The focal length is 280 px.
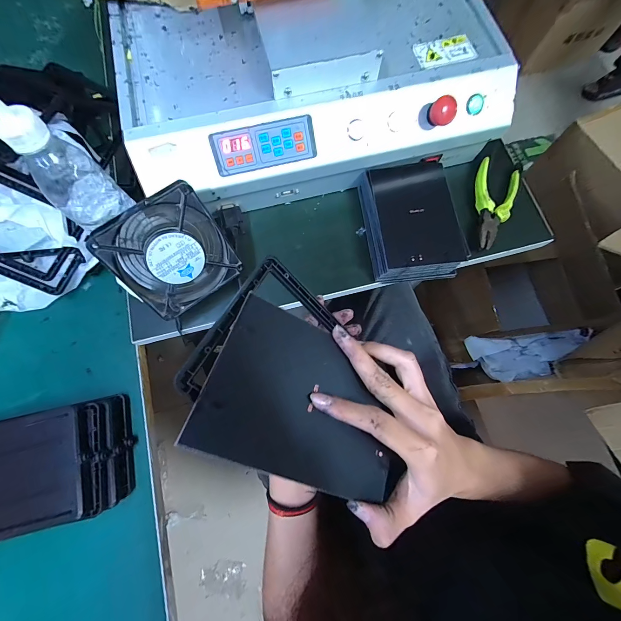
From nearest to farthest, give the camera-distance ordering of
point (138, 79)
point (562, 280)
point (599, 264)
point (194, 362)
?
point (194, 362), point (138, 79), point (599, 264), point (562, 280)

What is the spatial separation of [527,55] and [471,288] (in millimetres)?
1590

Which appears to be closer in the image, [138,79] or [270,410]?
[270,410]

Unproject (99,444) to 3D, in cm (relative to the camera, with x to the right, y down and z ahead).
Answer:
(-24.0, 15.3, 31.9)

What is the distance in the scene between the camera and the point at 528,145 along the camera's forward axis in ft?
4.654

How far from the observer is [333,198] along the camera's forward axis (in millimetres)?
421

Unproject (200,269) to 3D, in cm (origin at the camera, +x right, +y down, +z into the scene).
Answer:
(-13.2, -4.9, 33.6)

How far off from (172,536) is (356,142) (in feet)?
4.043

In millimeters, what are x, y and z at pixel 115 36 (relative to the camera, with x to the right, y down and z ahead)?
(-233, -327, 335)

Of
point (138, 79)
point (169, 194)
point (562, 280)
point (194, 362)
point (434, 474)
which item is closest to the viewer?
point (194, 362)

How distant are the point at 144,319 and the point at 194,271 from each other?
11.4cm

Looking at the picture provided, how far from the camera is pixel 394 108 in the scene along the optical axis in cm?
32.6

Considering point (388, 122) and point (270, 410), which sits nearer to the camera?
point (270, 410)

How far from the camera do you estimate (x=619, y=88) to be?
1316mm

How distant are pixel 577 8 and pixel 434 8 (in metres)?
1.616

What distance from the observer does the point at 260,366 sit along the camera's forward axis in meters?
0.193

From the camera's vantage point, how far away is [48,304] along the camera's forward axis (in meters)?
0.384

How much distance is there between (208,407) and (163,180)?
10.88 inches

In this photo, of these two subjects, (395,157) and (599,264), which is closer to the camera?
(395,157)

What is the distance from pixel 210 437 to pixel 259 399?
1.47 inches

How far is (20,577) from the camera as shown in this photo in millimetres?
339

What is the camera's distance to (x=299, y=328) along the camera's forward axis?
0.688ft

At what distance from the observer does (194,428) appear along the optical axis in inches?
6.28
